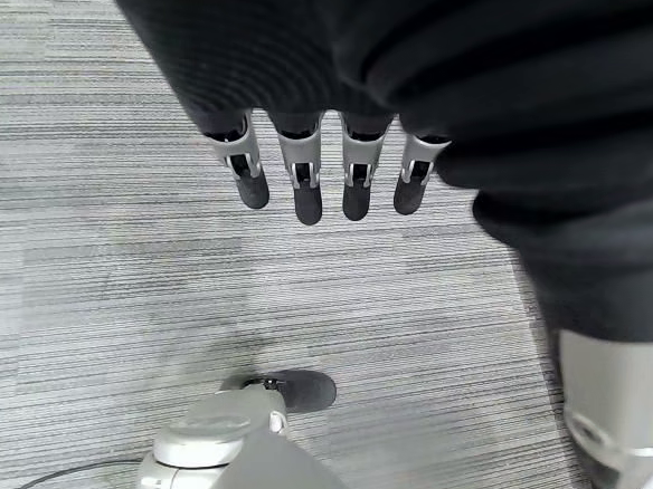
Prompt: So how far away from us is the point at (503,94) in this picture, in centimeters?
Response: Approximately 5.6 centimeters.

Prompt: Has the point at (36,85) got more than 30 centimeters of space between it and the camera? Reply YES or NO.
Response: YES.

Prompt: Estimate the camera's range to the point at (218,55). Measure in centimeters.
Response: Approximately 7.3 centimeters.

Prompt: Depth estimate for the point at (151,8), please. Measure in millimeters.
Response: Approximately 65 millimeters.

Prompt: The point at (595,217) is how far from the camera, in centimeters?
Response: Approximately 5.8 centimeters.

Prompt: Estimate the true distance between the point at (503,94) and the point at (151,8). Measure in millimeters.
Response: Approximately 63 millimeters.

